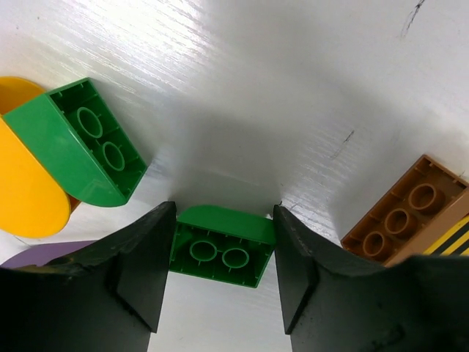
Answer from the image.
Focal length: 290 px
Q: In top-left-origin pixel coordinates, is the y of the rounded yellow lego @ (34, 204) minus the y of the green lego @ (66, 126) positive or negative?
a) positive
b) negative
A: a)
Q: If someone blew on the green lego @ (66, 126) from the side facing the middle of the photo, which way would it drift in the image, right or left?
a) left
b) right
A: a)
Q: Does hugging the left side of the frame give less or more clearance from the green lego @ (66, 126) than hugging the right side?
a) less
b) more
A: a)
